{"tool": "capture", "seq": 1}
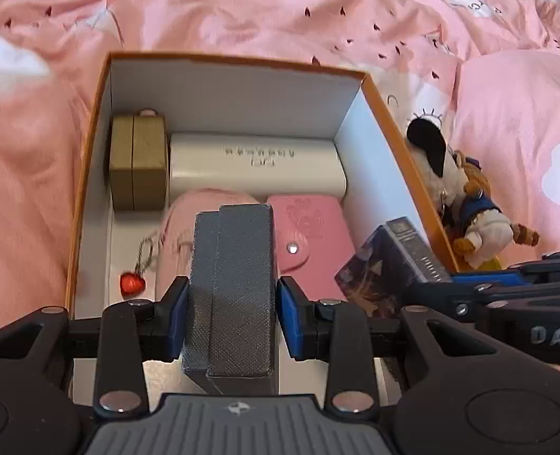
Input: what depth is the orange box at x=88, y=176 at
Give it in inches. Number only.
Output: 7.9
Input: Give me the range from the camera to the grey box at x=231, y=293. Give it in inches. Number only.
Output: 5.5
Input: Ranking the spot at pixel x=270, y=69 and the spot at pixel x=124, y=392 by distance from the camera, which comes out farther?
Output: spot at pixel x=270, y=69
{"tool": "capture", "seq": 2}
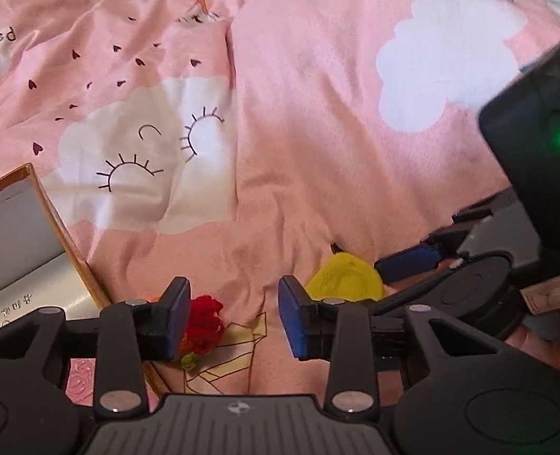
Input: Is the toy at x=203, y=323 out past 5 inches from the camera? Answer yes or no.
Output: Yes
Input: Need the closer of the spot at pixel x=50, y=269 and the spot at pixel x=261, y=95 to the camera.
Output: spot at pixel x=50, y=269
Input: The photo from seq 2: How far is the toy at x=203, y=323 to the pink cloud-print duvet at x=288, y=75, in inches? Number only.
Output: 8.4
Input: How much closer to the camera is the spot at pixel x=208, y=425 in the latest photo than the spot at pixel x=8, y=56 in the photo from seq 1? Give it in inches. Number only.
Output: 9.4
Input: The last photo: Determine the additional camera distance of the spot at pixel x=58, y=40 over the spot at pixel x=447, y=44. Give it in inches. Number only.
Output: 6.1
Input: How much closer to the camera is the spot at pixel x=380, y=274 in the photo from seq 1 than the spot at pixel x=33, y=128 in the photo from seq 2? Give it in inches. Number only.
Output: 4.4
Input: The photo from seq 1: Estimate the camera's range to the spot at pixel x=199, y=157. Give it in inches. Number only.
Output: 12.7
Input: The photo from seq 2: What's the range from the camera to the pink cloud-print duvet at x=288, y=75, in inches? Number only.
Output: 12.6
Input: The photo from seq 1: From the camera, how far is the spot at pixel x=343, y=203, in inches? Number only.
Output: 14.3
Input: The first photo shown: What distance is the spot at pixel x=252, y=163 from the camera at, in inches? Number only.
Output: 13.2
